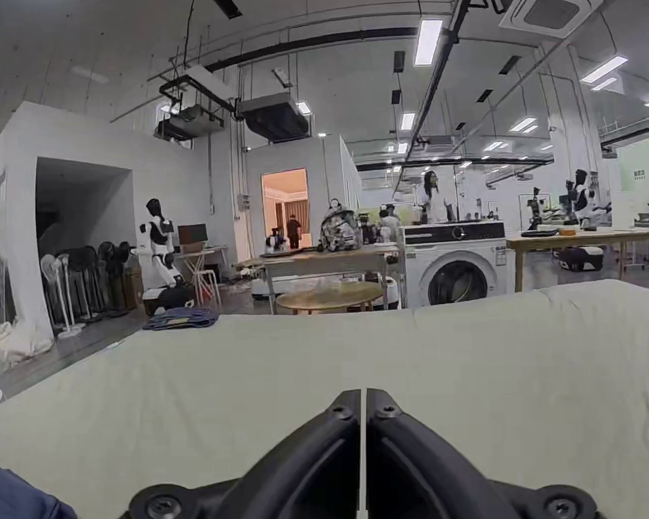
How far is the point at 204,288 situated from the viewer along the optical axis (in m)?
4.288

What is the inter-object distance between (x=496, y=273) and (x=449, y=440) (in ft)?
4.373

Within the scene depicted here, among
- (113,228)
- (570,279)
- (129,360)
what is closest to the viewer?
(129,360)

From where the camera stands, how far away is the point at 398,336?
742 millimetres

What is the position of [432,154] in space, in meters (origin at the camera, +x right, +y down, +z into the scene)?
(3.209, -3.210, 7.803)

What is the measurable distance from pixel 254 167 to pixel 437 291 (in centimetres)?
617.3

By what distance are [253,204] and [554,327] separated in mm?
6821

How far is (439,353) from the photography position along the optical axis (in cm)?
60.4

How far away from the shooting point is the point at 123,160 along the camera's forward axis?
4005mm

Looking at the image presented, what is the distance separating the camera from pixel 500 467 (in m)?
0.247

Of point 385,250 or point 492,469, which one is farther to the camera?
point 385,250

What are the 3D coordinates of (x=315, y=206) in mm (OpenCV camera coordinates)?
(-220, -1239, 6536)

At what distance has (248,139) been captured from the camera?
6.751 meters

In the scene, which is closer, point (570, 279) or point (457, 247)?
point (457, 247)

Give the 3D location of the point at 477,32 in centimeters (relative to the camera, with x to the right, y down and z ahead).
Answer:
(324.0, -519.0, 439.8)

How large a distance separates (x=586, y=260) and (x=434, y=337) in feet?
13.636

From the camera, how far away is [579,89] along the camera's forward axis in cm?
406.8

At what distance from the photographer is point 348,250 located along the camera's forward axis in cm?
170.2

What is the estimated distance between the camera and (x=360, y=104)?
310.41 inches

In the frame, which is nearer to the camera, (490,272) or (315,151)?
(490,272)

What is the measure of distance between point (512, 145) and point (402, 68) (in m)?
3.971

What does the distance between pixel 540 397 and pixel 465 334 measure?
0.328m

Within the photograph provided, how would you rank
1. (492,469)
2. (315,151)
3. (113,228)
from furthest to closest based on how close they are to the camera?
(315,151), (113,228), (492,469)
